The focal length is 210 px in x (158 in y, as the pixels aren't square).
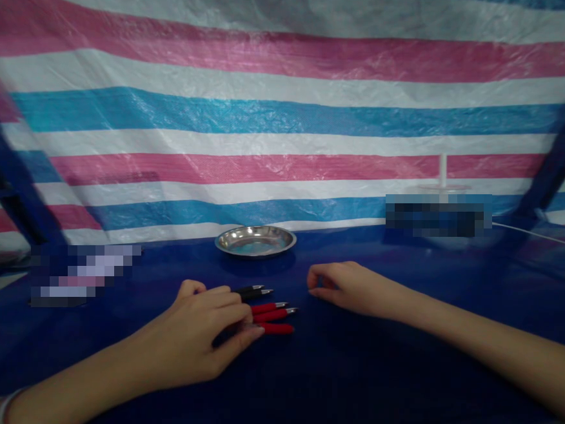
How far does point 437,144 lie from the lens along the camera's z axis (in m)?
0.551

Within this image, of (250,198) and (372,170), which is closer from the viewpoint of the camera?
(250,198)

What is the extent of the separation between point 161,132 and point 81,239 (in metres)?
0.361

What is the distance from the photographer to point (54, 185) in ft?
1.185

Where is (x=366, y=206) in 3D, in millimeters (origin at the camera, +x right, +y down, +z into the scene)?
(212, -16, 563)

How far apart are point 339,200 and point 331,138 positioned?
18.4cm

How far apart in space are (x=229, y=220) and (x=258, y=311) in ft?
0.921

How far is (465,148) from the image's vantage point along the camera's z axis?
554mm

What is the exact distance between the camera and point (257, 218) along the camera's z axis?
18.77 inches

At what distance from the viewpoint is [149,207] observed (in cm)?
44.3

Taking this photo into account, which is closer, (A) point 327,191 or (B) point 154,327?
(B) point 154,327

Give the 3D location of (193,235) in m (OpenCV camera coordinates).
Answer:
(-0.211, 0.073, 0.477)

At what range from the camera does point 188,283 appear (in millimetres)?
197

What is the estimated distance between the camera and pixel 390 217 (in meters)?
0.541

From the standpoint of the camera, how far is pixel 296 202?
0.504 metres

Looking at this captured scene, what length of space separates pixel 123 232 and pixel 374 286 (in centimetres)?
50.1

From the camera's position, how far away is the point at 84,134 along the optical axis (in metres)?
0.368

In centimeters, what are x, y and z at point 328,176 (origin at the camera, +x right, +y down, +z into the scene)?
(10.4, -10.9, 50.4)

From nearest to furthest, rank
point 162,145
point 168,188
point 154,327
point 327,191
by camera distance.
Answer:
point 154,327 → point 162,145 → point 168,188 → point 327,191

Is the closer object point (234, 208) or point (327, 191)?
point (234, 208)

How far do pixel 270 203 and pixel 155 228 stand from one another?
10.87 inches

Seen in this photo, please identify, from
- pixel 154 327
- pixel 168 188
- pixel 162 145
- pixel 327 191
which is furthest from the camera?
pixel 327 191

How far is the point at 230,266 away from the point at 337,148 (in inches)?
15.88
